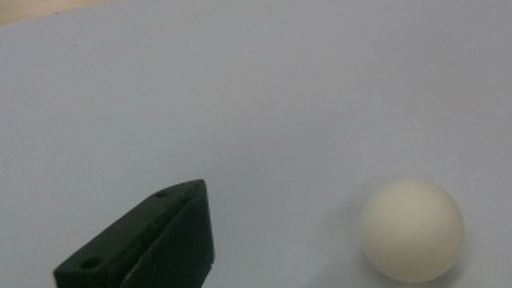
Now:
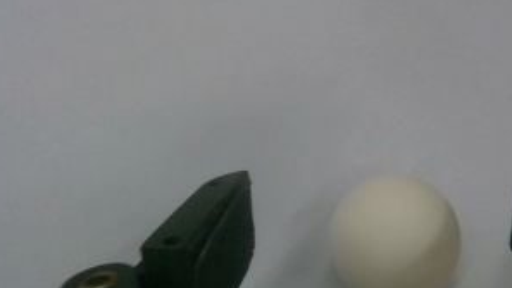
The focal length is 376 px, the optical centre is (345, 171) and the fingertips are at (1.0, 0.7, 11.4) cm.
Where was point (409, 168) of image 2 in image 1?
[425, 177]
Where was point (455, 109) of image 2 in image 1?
[465, 132]
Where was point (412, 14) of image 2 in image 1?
[424, 56]
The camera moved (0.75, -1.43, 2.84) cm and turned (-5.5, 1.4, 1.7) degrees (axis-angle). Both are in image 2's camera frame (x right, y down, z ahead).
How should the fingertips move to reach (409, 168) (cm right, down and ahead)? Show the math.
Same point in image 1: (425, 177)
Lens distortion: small
With the camera's turn undone = (425, 177) rotated by (5.5, -1.4, -1.7) degrees = (415, 139)
Disparity in y = 139 − 168 = -29 px
Pixels from centre = 139 − 171 = -32 px
Depth = (focal length × move down − pixels from centre × move ahead) ÷ disparity = (376 × (-1.43) − (-32) × 2.84) ÷ (-29) = (-537.68 − (-90.88)) ÷ (-29) = -446.8 ÷ (-29) = 15.4 cm
Right of the camera = (x − centre x) × depth ÷ focal length = (409 − 345) × 15.4 ÷ 376 = 2.6 cm
Down from the camera = (y − centre y) × depth ÷ focal length = (168 − 171) × 15.4 ÷ 376 = -0.1 cm
Offset = (right, down, depth) − fingertips = (2.6, -0.1, 15.4) − (1.0, 0.7, 11.4) = (1.6, -0.8, 4.0) cm
Between the fingers? no
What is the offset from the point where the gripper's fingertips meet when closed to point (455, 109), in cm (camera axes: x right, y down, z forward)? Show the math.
Same point in image 1: (465, 132)
Lens distortion: small
With the camera's turn undone = (465, 132) rotated by (5.5, -1.4, -1.7) degrees = (455, 92)
Disparity in y = 92 − 109 = -17 px
Pixels from centre = 92 − 171 = -79 px
Depth = (focal length × move down − pixels from centre × move ahead) ÷ disparity = (376 × (-1.43) − (-79) × 2.84) ÷ (-17) = (-537.68 − (-224.36)) ÷ (-17) = -313.32 ÷ (-17) = 18.4 cm
Right of the camera = (x − centre x) × depth ÷ focal length = (455 − 345) × 18.4 ÷ 376 = 5.4 cm
Down from the camera = (y − centre y) × depth ÷ focal length = (109 − 171) × 18.4 ÷ 376 = -3.0 cm
Offset = (right, down, depth) − fingertips = (5.4, -3.0, 18.4) − (1.0, 0.7, 11.4) = (4.4, -3.7, 7.0) cm
Between the fingers? no
